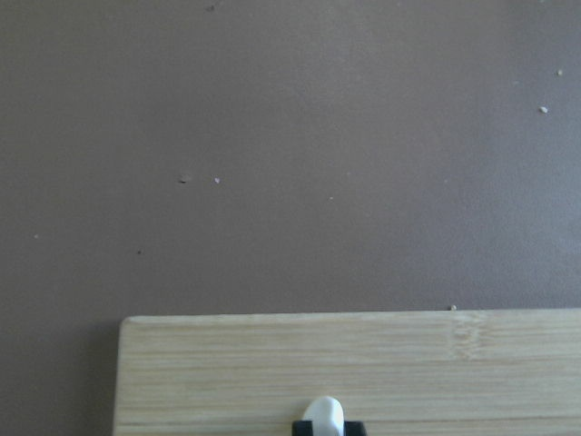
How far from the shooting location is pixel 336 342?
174 millimetres

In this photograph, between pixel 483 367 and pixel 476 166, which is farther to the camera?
pixel 476 166

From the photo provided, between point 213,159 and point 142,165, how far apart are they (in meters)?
0.04

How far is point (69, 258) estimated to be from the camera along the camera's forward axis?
198 mm

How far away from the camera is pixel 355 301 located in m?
0.19

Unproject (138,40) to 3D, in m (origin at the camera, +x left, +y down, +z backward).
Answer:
(0.081, -0.093, -0.221)

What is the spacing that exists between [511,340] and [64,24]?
0.874 ft

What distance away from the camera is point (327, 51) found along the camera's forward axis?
0.723ft

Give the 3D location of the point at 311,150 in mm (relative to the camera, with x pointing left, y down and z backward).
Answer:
(-10, -33, -209)

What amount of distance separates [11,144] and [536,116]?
266 millimetres

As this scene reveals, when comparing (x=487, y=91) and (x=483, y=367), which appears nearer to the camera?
(x=483, y=367)

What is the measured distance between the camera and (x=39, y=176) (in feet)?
0.68

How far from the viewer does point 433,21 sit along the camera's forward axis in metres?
0.23

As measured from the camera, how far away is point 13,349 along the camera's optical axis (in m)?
0.19

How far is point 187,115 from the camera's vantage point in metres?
0.21

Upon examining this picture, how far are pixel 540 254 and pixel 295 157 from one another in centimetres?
12.6

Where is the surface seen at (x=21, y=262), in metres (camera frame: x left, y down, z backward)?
(0.127, 0.022, -0.197)

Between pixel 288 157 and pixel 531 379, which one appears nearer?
pixel 531 379

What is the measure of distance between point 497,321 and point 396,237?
0.06 metres

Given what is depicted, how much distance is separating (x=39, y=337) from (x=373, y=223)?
163 millimetres

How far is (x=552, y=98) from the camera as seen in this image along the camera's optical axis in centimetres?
21.6
